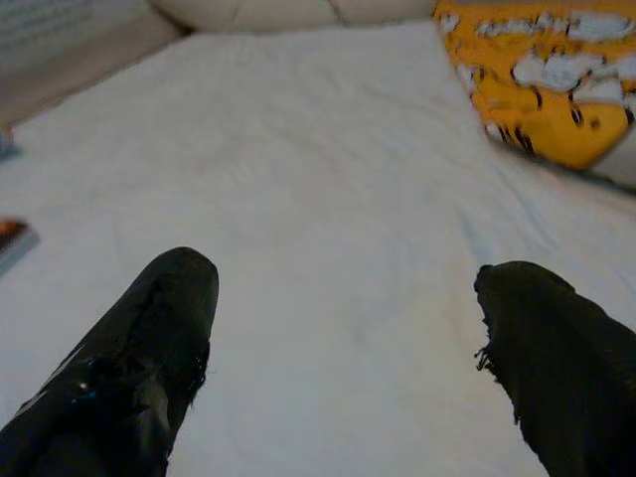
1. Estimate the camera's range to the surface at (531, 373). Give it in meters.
~0.079 meters
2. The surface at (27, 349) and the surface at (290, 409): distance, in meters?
~0.214 meters
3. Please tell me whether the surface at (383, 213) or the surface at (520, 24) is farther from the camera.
the surface at (520, 24)
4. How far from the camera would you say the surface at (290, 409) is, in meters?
~0.263 meters
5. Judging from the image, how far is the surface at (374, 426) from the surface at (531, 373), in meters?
~0.195 meters
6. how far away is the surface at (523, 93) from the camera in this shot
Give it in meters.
~0.566 meters
